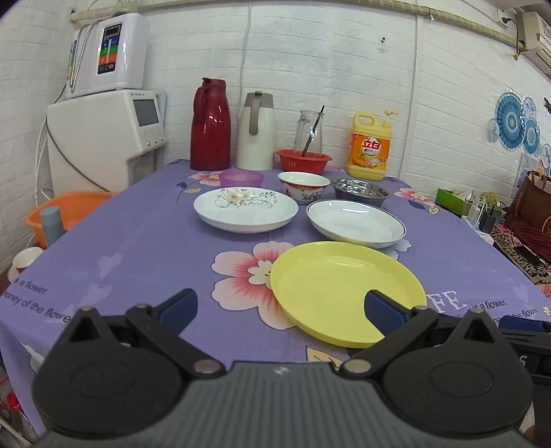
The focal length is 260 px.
Does the gap between the lens and the point at x=183, y=165 exceed 200 cm? Yes or no?
No
Between the point at x=417, y=293 and the point at x=496, y=147, what's closest to the camera?
The point at x=417, y=293
Quick one: the point at x=379, y=34 nearer the lens than the point at x=311, y=356? Yes or no?
No
Estimate the distance from the camera to the point at x=495, y=144. Report lengths in centimeters.
90.5 cm
Give me the depth of the point at x=465, y=186. Report lengths in centimeters.
100.0 cm
